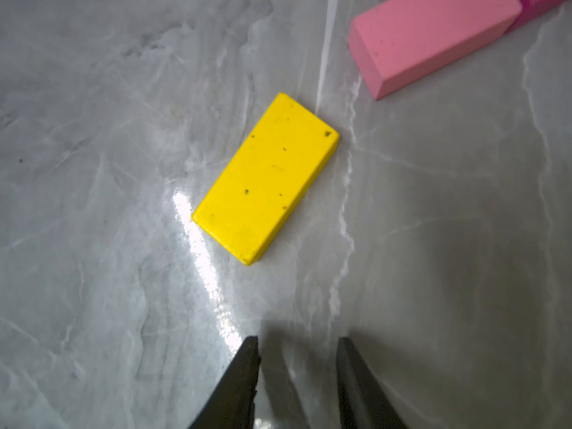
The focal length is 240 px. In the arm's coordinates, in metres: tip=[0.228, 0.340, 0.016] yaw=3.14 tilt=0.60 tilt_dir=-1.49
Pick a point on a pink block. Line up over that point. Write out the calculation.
Pink block: at (410, 36)
Spot straight below the gripper: (300, 344)
Offset right in the image ≈ 0.045 m
Offset up in the image ≈ 0.115 m
Image right, in the arm's axes = (cos(yaw), sin(yaw)) = (cos(3.14), sin(3.14)) = (-1.000, 0.002)
Image up, in the arm's axes = (-sin(yaw), cos(yaw)) = (-0.002, -1.000)
Move = offset right × image right + offset up × image up = 0.045 × (-1.000, 0.002) + 0.115 × (-0.002, -1.000) = (-0.045, -0.115) m
Target = tip + move = (0.228, 0.340) + (-0.045, -0.115) = (0.183, 0.225) m
Distance to move = √((-0.045)² + (-0.115)²) = 0.123 m
Lined up before moving (within 0.02 m)? 0.123 ≥ 0.02, so no
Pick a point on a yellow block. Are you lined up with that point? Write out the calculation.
Yellow block: at (251, 200)
Spot straight below the gripper: (300, 344)
Offset right in the image ≈ -0.019 m
Offset up in the image ≈ 0.055 m
Image right, in the arm's axes = (cos(yaw), sin(yaw)) = (cos(3.14), sin(3.14)) = (-1.000, 0.002)
Image up, in the arm's axes = (-sin(yaw), cos(yaw)) = (-0.002, -1.000)
Move = offset right × image right + offset up × image up = -0.019 × (-1.000, 0.002) + 0.055 × (-0.002, -1.000) = (0.019, -0.055) m
Target = tip + move = (0.228, 0.340) + (0.019, -0.055) = (0.247, 0.285) m
Distance to move = √(0.019² + (-0.055)²) = 0.058 m
Lined up (within 0.02 m)? 0.058 ≥ 0.02, so no
